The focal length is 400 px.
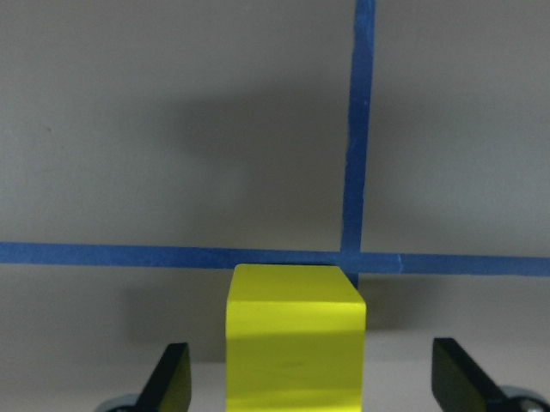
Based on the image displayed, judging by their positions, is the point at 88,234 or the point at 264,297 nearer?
the point at 264,297

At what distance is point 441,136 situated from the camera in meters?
0.188

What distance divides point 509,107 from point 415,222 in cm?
7.0

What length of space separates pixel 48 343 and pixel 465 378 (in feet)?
0.590

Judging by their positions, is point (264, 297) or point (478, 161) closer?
point (264, 297)

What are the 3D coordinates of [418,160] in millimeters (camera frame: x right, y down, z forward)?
(67, -22, 189)

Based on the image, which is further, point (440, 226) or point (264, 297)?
point (440, 226)

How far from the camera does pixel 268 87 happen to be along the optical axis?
0.597 feet

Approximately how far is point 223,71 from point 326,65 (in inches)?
1.85

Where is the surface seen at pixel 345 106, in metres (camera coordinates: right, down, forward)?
(0.032, -0.047, 0.184)

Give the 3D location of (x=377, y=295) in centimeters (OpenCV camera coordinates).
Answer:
(4.9, 4.3, 19.5)

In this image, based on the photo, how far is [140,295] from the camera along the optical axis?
0.189 meters

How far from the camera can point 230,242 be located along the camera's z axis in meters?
0.189

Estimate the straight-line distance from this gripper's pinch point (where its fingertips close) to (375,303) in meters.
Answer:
0.052

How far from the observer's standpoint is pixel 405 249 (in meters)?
0.193

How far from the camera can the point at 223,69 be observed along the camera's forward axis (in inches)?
7.09

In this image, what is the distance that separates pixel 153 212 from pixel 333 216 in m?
0.085

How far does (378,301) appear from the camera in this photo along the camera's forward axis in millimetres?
196

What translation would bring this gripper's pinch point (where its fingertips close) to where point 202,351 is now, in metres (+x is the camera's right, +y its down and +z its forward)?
(-0.049, 0.013, 0.034)

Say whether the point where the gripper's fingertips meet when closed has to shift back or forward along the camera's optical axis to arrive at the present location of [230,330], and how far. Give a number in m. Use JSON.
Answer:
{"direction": "back", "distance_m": 0.020}

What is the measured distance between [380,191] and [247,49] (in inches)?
3.54

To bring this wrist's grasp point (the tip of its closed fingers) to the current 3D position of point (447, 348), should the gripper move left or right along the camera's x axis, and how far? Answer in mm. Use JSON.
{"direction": "right", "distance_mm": 45}

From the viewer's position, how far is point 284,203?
0.188 meters

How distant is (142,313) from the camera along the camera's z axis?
190 mm

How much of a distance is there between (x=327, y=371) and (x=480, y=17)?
170 mm
